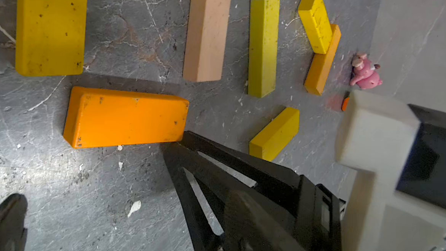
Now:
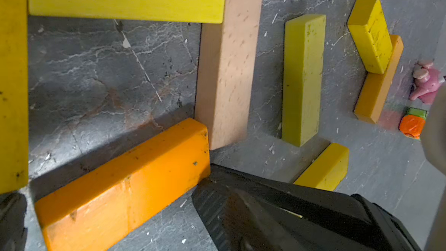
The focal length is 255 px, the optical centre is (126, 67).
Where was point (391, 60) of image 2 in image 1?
[331, 44]
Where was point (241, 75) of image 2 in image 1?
[219, 28]
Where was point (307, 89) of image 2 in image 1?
[266, 51]
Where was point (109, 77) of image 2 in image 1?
[129, 16]
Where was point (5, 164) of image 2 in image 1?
[71, 54]
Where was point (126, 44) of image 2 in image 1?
out of view
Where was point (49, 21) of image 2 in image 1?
out of view
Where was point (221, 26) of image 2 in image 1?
out of view
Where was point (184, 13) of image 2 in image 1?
out of view
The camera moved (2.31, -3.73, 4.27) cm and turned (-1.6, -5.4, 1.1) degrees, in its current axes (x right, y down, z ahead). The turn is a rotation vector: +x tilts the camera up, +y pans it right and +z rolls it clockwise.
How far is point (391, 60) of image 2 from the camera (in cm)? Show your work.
In image 1: (331, 44)
Lens distortion: small
With the camera's turn undone = (331, 44) rotated by (1.6, 5.4, -1.1) degrees = (374, 30)
Shift in y = 30 - 60 = -30 px
Pixels from centre = 30 - 67 = -37 px
Depth = (focal length * move down - pixels from centre * move ahead) / shift = (255 * (-3.73) - (-37) * 4.27) / (-30) = (-951.15 - (-157.99)) / (-30) = -793.16 / (-30) = 26.4 cm
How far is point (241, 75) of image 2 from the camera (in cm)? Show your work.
In image 1: (219, 28)
Lens distortion: small
With the camera's turn undone = (219, 28) rotated by (1.6, 5.4, -1.1) degrees = (247, 17)
Shift in y = 17 - 75 = -58 px
Pixels from centre = 17 - 67 = -50 px
Depth = (focal length * move down - pixels from centre * move ahead) / shift = (255 * (-3.73) - (-50) * 4.27) / (-58) = (-951.15 - (-213.5)) / (-58) = -737.65 / (-58) = 12.7 cm
